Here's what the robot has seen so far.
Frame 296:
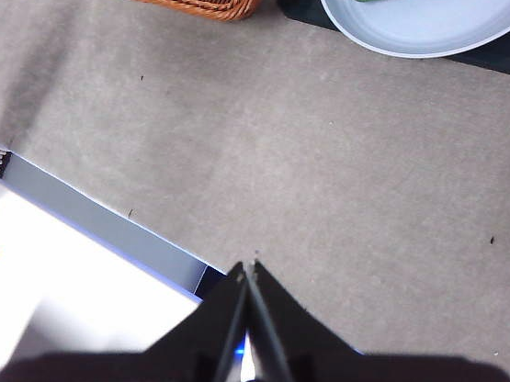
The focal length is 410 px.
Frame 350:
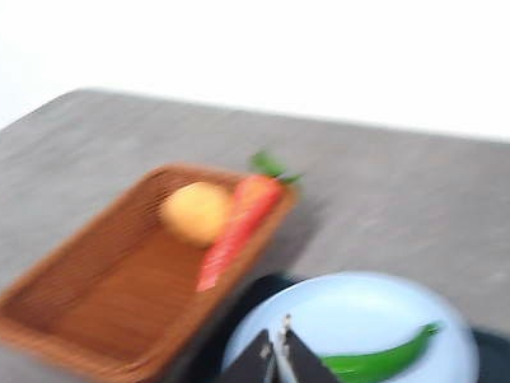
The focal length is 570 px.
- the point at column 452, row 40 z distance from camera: 72.3cm
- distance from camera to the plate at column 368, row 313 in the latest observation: 51.5cm
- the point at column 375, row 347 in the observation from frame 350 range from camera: 48.6cm
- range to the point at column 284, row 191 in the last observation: 61.1cm
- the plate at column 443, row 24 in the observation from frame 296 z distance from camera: 36.1cm
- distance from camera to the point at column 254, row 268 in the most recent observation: 60.6cm
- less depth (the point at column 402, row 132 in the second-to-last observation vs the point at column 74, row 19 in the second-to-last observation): the point at column 402, row 132 in the second-to-last observation
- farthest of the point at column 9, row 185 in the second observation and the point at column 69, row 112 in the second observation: the point at column 69, row 112 in the second observation
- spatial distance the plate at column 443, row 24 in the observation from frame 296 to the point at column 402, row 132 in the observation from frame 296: 9.8cm
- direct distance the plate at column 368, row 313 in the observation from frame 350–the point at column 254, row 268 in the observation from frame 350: 14.2cm
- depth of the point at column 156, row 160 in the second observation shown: 83.7cm
